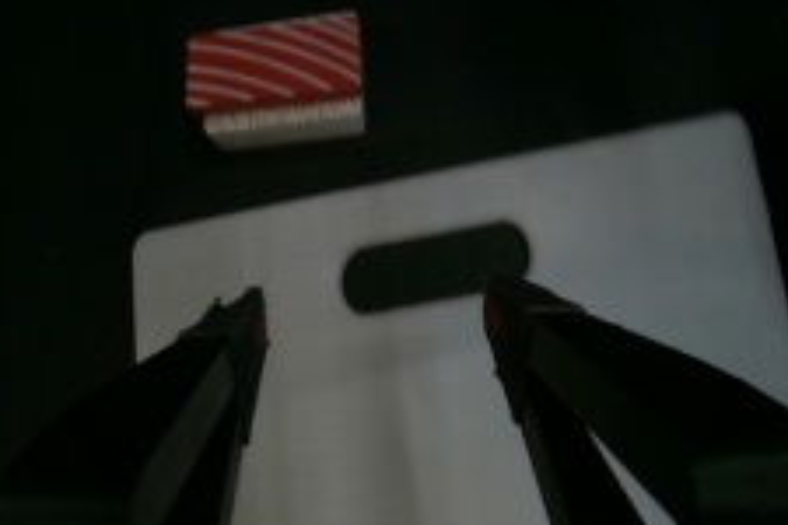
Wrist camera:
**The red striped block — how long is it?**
81 millimetres

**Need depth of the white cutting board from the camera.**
232 millimetres

